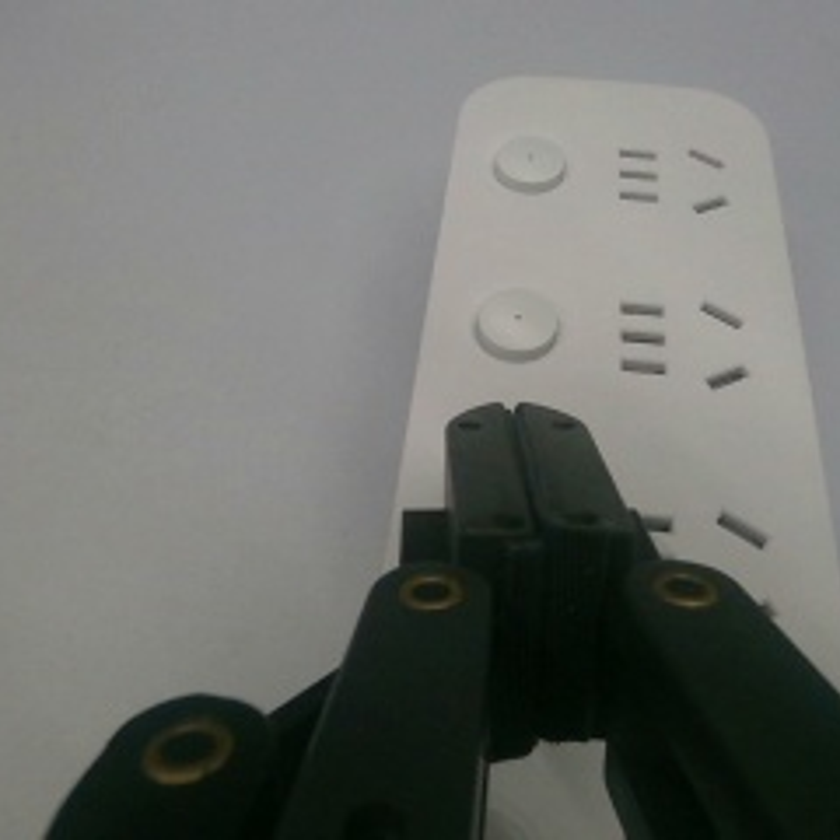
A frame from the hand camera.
Prompt: Swinging the camera left or right: which one points it more at the white power strip?
Response: right

Prompt: Where, right or left, would the white power strip be in a left-right mirrored copy of the picture?
Response: left

